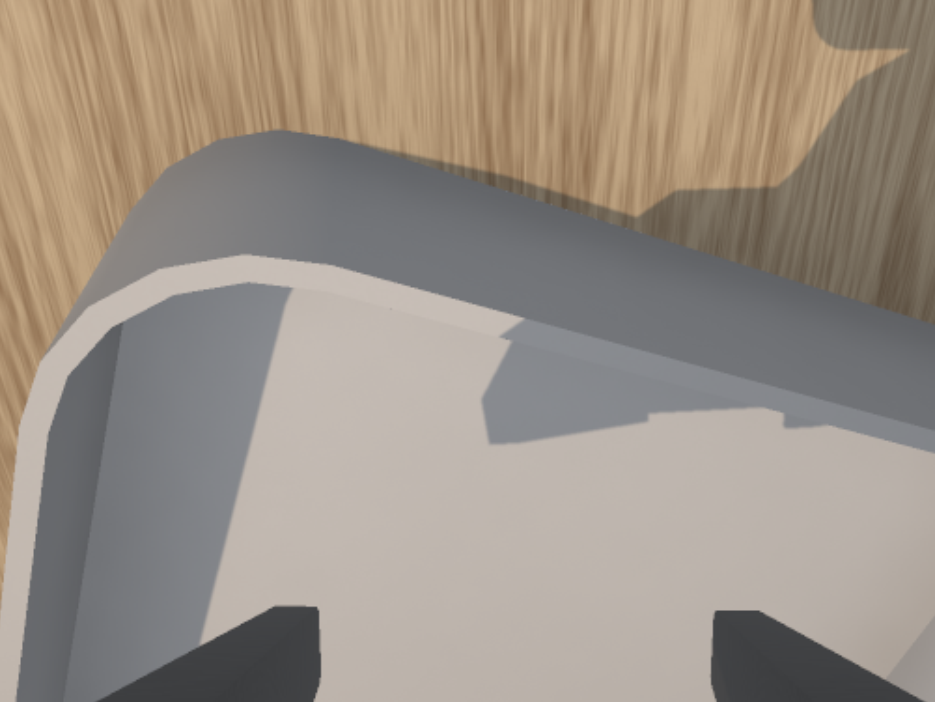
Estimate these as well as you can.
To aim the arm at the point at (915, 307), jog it 9.5 cm to the right and 4.7 cm up.
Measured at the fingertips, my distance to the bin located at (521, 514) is 9.6 cm.
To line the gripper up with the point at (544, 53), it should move 0.5 cm to the right and 9.8 cm up.
